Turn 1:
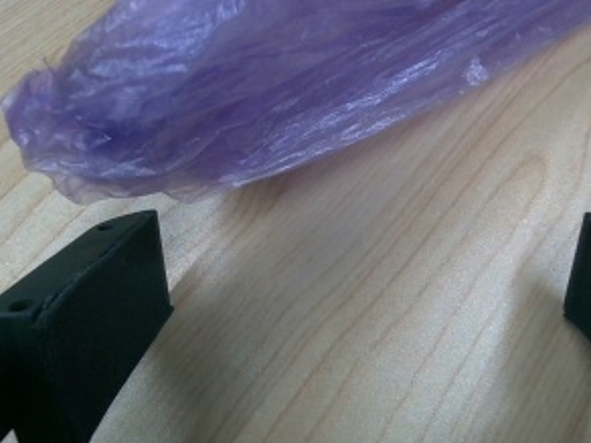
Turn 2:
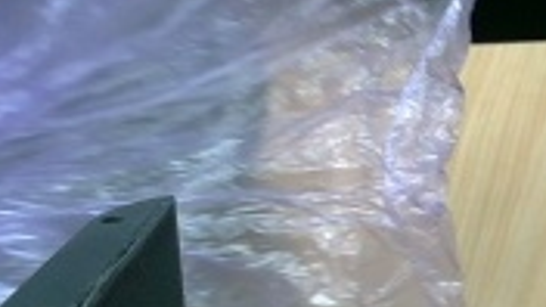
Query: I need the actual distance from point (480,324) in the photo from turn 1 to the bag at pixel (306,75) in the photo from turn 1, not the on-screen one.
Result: 7.5 centimetres.
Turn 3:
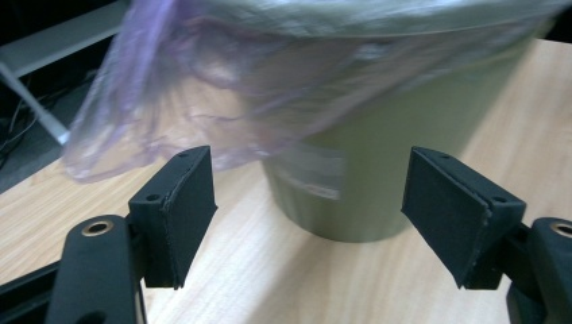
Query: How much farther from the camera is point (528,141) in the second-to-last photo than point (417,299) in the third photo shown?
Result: 21.2 centimetres.
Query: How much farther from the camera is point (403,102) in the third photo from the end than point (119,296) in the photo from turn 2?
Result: 2.9 centimetres.
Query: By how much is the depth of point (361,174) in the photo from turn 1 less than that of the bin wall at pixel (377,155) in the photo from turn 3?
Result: 5.5 centimetres.
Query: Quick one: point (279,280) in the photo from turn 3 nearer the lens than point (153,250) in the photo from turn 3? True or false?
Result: False.
